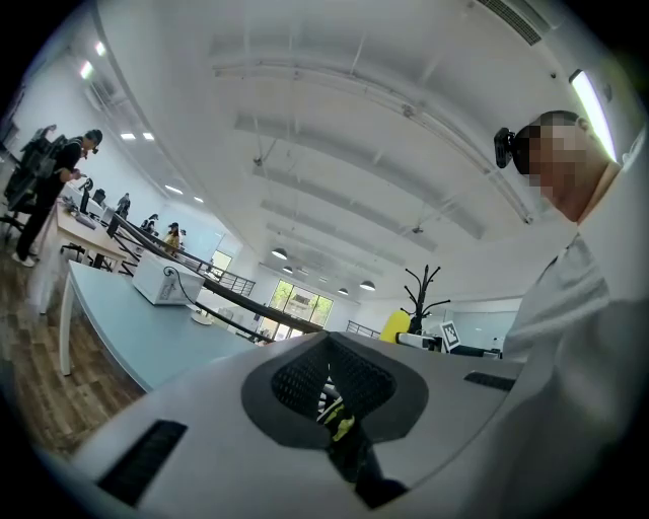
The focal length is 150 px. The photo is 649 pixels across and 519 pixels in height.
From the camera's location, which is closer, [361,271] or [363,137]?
[363,137]

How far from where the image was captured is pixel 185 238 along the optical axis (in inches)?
182.95

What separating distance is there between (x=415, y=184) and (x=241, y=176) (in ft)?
13.19

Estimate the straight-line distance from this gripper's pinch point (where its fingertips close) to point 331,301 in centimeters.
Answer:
777.9

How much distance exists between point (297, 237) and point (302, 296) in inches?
123.26

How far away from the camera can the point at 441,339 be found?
264 mm

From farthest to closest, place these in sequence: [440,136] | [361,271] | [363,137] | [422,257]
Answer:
[361,271], [422,257], [363,137], [440,136]

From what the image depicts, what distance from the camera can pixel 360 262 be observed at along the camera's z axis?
5997 mm

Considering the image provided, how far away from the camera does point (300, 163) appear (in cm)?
303.3

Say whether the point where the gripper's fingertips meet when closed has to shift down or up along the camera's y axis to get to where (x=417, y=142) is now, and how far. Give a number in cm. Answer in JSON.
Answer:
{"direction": "up", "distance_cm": 175.1}

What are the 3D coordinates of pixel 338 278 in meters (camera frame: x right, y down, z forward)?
(0.572, 1.001, 7.554)

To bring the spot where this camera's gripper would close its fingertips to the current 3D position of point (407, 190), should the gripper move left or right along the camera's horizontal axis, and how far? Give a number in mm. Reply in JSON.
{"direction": "right", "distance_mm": 1442}

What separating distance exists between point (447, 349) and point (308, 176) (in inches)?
150.51

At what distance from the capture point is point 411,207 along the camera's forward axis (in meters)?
3.02

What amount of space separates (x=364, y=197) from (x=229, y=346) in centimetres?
354.6

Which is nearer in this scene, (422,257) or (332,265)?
(422,257)

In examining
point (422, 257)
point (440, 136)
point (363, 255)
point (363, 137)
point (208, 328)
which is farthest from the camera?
point (363, 255)

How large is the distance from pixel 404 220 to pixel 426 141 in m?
2.06

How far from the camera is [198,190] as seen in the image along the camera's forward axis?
2.32 m

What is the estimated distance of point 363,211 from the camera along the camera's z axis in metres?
3.77

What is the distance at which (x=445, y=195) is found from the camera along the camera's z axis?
7.586 feet

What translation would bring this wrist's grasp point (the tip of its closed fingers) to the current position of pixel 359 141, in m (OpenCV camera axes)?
(0.524, -1.954, 1.998)

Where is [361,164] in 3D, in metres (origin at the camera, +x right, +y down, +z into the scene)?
(0.601, -1.620, 2.377)

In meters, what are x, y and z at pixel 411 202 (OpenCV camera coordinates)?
(1.777, -1.182, 2.886)

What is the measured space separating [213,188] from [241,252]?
3293 mm

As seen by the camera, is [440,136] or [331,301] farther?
[331,301]

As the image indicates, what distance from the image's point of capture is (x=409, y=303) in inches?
202.21
